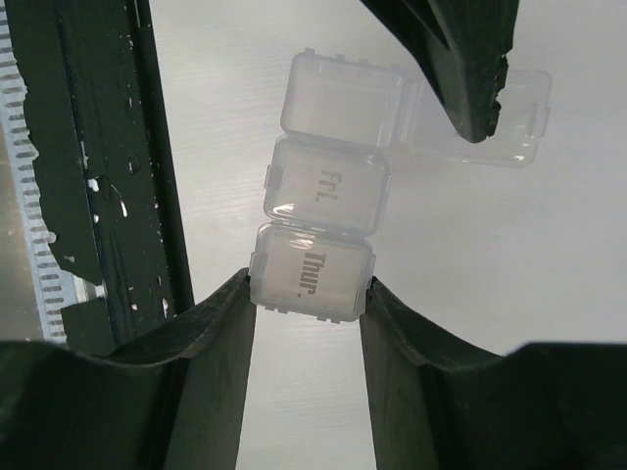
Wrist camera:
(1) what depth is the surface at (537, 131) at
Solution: 12.0 cm
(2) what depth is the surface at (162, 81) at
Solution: 32.3 cm
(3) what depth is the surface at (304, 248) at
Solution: 12.7 cm
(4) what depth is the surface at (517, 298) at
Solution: 32.9 cm
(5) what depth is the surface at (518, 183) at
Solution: 31.8 cm
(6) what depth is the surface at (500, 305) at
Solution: 33.0 cm
